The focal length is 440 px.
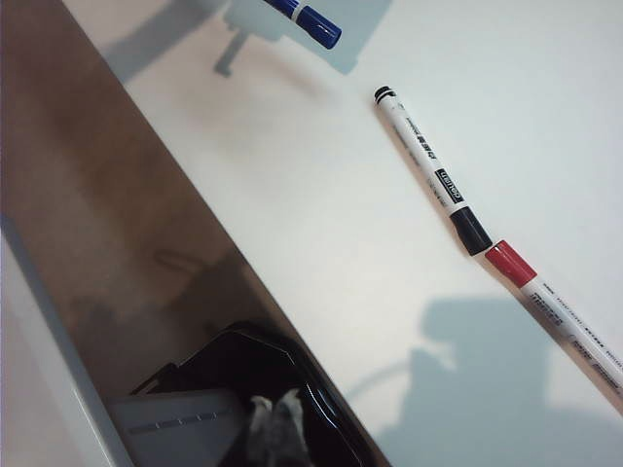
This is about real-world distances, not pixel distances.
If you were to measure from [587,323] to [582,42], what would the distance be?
202mm

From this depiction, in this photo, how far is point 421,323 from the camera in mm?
310

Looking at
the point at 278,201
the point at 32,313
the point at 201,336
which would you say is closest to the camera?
the point at 278,201

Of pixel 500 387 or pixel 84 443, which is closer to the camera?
pixel 500 387

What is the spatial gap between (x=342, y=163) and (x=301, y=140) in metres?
0.041

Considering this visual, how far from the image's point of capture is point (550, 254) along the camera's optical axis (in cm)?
29.9

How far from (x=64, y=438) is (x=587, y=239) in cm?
43.1

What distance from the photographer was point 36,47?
161.5 centimetres

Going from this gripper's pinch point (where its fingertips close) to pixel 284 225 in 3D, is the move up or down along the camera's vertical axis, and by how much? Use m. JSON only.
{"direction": "up", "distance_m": 0.043}

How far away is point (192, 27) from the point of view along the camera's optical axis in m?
0.414

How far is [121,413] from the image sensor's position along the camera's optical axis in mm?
566

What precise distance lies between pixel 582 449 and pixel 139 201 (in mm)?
1323

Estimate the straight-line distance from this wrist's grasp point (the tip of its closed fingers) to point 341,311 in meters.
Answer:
0.232

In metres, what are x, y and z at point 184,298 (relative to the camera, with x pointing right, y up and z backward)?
(-0.376, -0.187, -1.258)

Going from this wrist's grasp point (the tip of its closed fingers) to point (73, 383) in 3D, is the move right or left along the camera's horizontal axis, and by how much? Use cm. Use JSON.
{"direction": "left", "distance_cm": 19.8}

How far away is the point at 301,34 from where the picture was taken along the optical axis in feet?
1.258

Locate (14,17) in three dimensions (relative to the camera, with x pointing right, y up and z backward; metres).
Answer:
(-1.159, 0.820, -1.682)

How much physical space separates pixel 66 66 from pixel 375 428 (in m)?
1.710

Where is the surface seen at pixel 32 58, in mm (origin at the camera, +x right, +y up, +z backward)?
(-1032, 629, -1608)

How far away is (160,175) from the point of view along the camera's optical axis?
136.8 cm

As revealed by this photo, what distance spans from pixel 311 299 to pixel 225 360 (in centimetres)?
76.7

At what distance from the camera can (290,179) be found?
35.8 cm

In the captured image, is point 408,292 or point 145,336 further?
point 145,336

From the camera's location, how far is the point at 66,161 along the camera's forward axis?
146.9 centimetres

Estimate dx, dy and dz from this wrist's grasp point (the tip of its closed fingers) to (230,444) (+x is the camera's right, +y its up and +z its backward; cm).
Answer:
(-14.6, -34.0, -69.5)

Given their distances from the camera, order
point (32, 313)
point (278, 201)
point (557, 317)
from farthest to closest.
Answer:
point (32, 313), point (278, 201), point (557, 317)
